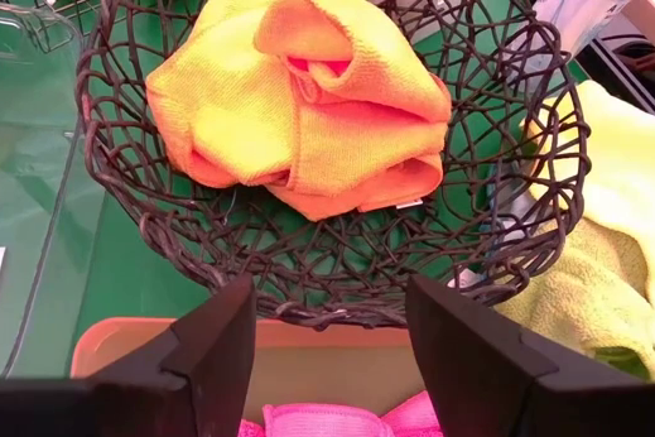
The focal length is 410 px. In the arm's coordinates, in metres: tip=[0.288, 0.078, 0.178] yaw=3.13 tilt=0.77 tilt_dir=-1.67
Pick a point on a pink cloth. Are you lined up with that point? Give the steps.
Pink cloth: at (309, 428)
Going straight down, the gripper lands at: (289, 361)
Error right in the picture ≈ 0.010 m
Error up in the picture ≈ -0.042 m
Picture right, in the arm's axes = (cos(yaw), sin(yaw)) = (cos(3.13), sin(3.13)) = (-1.000, 0.012)
Picture up, in the arm's axes = (-sin(yaw), cos(yaw)) = (-0.012, -1.000)
Move = error right × picture right + error up × picture up = 0.010 × (-1.000, 0.012) + (-0.042) × (-0.012, -1.000) = (-0.009, 0.042) m
Goal = tip + move = (0.288, 0.078) + (-0.009, 0.042) = (0.279, 0.120) m
Distance to move = √((-0.009)² + 0.042²) = 0.043 m
Lined up (within 0.02 m)? 0.043 ≥ 0.02, so no
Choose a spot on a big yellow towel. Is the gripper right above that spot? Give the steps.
Big yellow towel: at (300, 102)
Going straight down, the gripper lands at: (289, 361)
Error right in the picture ≈ -0.001 m
Error up in the picture ≈ 0.144 m
Picture right, in the arm's axes = (cos(yaw), sin(yaw)) = (cos(3.13), sin(3.13)) = (-1.000, 0.012)
Picture up, in the arm's axes = (-sin(yaw), cos(yaw)) = (-0.012, -1.000)
Move = error right × picture right + error up × picture up = -0.001 × (-1.000, 0.012) + 0.144 × (-0.012, -1.000) = (-0.001, -0.144) m
Goal = tip + move = (0.288, 0.078) + (-0.001, -0.144) = (0.287, -0.066) m
Distance to move = √((-0.001)² + (-0.144)²) = 0.144 m
Lined up (within 0.02 m)? 0.144 ≥ 0.02, so no
